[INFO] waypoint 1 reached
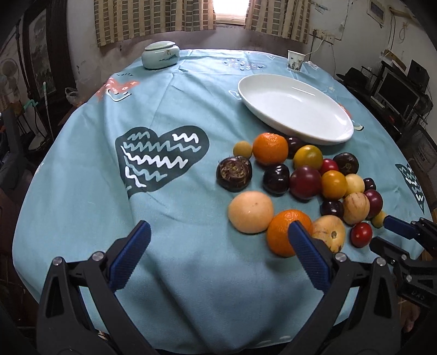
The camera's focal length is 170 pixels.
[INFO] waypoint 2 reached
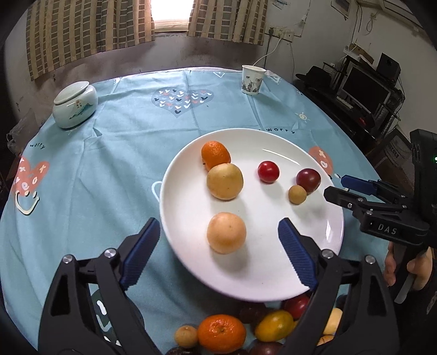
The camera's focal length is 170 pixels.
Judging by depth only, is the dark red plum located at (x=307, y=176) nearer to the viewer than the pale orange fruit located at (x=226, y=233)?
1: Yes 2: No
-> 2
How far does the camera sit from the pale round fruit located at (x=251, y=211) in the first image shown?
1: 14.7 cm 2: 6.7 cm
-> 1
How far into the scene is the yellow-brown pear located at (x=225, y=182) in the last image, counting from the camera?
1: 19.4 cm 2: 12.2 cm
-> 1
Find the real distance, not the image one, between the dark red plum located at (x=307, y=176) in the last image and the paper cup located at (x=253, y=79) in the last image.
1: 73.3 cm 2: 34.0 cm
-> 2
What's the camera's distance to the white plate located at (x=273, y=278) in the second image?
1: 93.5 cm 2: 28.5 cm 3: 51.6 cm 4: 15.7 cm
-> 4
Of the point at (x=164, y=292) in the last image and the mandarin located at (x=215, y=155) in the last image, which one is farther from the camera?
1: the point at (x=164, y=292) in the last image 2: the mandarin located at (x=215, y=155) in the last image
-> 2
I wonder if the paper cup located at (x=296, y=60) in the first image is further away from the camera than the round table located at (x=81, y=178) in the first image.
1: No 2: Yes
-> 2
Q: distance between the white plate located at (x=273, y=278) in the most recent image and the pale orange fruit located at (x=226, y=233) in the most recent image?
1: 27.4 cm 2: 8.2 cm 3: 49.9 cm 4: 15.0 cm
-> 2
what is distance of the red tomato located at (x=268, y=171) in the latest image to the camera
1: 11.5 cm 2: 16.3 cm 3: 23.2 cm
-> 3
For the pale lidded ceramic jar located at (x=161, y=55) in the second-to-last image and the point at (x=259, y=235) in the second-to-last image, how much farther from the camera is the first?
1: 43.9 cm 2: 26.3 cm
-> 2
